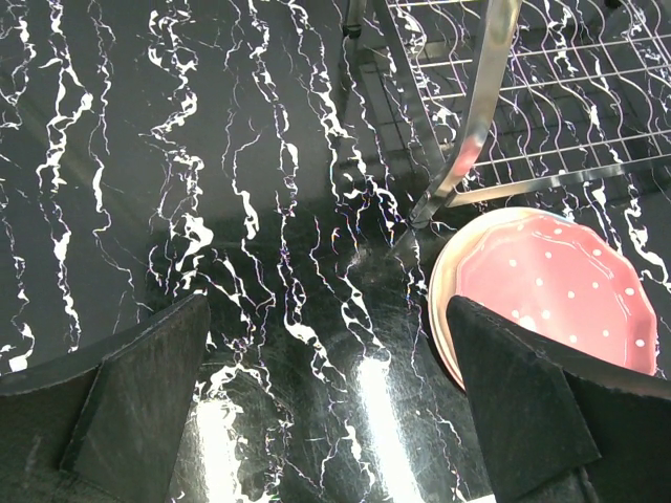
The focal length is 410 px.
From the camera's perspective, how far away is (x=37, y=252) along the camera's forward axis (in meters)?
0.378

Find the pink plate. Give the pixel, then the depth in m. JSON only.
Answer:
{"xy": [550, 288], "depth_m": 0.389}

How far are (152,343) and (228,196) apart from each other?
328 millimetres

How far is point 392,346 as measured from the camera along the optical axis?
38.6cm

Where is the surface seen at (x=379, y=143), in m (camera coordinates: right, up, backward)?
(0.046, 0.124, -0.450)

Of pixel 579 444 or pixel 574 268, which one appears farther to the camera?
pixel 574 268

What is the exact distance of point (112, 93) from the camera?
1.428ft

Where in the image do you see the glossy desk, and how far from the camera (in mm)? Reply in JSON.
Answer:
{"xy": [372, 403], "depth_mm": 369}

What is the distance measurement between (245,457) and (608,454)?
33.5 cm

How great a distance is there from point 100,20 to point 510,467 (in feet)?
1.888

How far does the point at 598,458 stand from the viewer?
6.8 centimetres

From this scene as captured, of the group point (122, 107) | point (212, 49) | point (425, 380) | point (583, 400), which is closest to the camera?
point (583, 400)

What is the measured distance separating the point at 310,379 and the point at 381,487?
0.109 meters

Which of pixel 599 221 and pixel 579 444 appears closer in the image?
pixel 579 444

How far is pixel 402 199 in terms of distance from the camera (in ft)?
1.419

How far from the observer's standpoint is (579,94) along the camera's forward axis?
1.640 feet

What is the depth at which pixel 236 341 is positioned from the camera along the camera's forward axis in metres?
0.373

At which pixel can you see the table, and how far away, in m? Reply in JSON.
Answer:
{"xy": [211, 157], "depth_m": 0.425}

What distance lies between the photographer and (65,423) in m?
0.069

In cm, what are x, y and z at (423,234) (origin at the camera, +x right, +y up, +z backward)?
(8.9, 2.2, -42.3)
